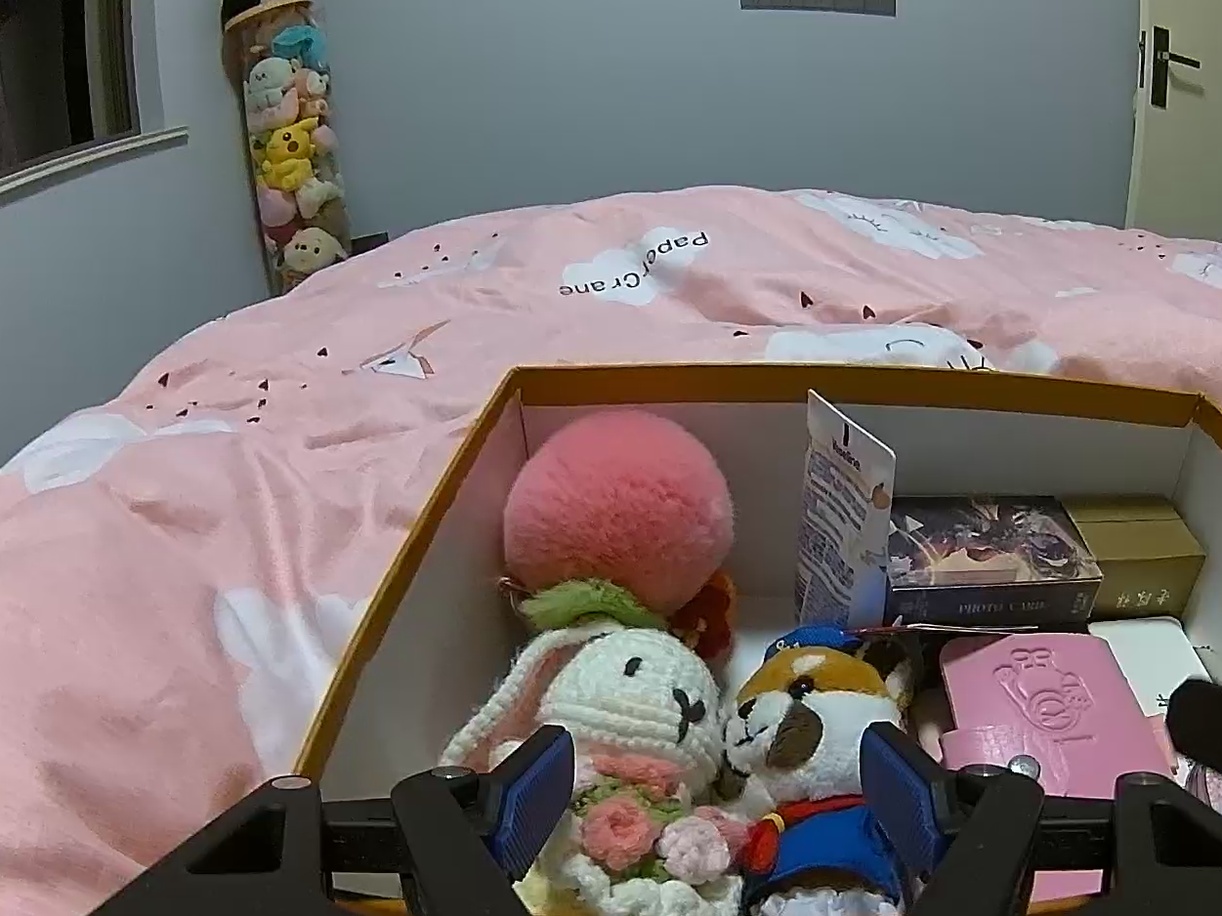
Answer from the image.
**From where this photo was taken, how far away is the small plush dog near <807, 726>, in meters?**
Estimated at 0.206 meters.

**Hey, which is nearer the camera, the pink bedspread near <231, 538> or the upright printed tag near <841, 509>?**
That's the upright printed tag.

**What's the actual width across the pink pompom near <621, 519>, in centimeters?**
Close to 8.0 centimeters.

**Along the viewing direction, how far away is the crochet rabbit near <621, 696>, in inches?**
Somewhere near 8.1 inches.

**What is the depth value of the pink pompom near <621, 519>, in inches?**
Maybe 9.3 inches.

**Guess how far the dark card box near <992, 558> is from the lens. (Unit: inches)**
Approximately 10.5 inches.

